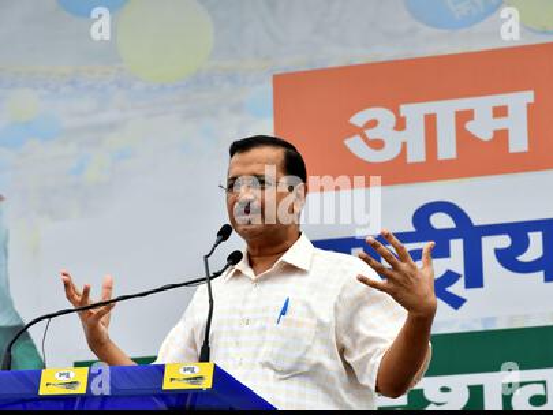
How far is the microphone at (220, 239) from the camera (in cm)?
637.2
